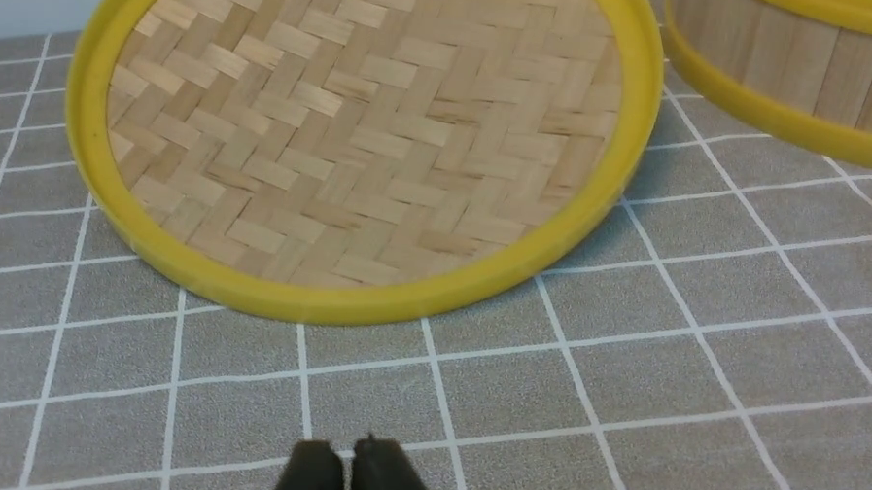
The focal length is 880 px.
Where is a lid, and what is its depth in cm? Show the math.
Position in the image: (372, 119)
Edge pixels: (67, 124), (652, 124)
Size in the image = 652 - 67 = 585 px
True size ≈ 24.6 cm
Depth = focal length · true size / size in the image = 880 · 24.6 / 585 = 37.0 cm
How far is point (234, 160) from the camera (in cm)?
38.6
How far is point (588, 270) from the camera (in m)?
0.343
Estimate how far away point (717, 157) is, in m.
0.391
